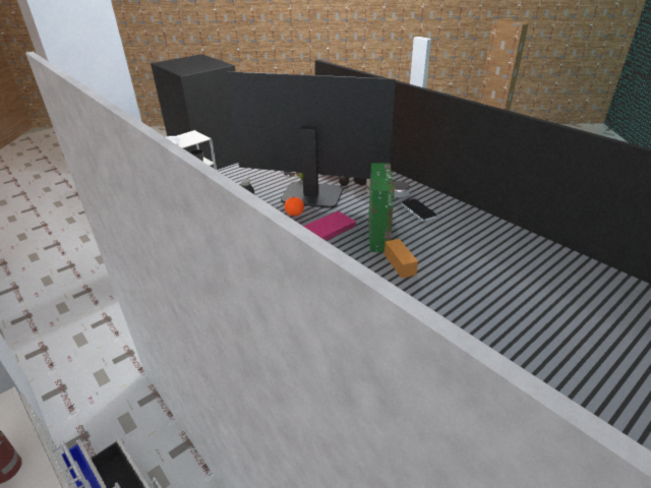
<question>Find the distance between the block seen at (x=401, y=258) and the camera. Measure in feet.</question>
<answer>4.4 ft</answer>
<question>Estimate how far from the lens the phone seen at (x=419, y=209) is. Measure in feet.</question>
<answer>5.4 ft</answer>
<question>What's the depth to the spot at pixel (x=406, y=202), in feet?</question>
<answer>5.6 ft</answer>
<question>What depth does the camera see the spot at pixel (x=137, y=319) at, in feet?</question>
<answer>5.7 ft</answer>
